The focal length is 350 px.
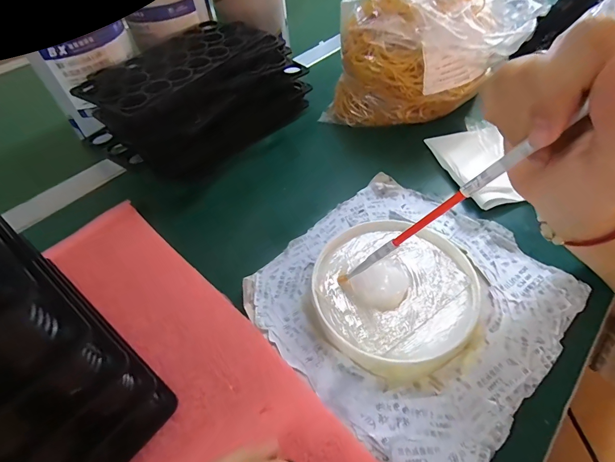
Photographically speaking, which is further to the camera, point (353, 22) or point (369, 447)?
point (353, 22)

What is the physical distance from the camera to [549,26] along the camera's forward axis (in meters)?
0.441

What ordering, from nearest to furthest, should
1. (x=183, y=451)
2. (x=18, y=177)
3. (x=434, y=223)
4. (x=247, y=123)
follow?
(x=183, y=451), (x=434, y=223), (x=247, y=123), (x=18, y=177)

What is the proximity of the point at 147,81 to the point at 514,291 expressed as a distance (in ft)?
1.200

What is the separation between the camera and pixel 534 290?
25.9cm

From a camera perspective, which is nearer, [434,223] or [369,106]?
[434,223]

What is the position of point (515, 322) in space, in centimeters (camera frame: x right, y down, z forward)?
(14.7, 6.5, 24.5)

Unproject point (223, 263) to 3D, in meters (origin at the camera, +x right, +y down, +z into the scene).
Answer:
(-0.076, 0.029, 0.314)

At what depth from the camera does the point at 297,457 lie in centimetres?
19.6

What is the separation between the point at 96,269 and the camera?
29.1 cm

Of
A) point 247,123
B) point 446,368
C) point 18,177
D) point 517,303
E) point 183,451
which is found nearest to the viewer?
point 183,451

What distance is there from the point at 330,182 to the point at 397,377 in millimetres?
231

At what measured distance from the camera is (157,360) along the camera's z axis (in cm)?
24.0

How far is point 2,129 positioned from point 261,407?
65.1 cm

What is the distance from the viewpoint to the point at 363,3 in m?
0.360

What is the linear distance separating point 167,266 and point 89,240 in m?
0.088

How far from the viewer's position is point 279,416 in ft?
0.696

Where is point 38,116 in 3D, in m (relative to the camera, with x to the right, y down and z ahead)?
(-0.479, -0.203, 0.615)

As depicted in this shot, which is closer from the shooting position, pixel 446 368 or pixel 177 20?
pixel 446 368

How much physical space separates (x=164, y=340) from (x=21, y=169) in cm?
46.6

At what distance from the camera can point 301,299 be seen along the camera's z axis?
0.272 m

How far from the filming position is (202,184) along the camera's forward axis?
0.368m

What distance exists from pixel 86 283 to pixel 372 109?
33.6 cm
